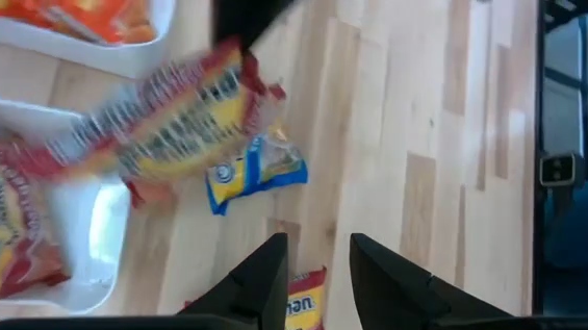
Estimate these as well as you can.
> Gripper needs to face the packet at column 6, row 259. What's the shift across and up/down? In centimeters, please.
Needs 19.0 cm left and 5.8 cm down to point at the packet at column 6, row 259.
> How much farther forward along the tool axis is the packet at column 6, row 259 than the fingertips? In centimeters, please.
Roughly 8.7 cm.
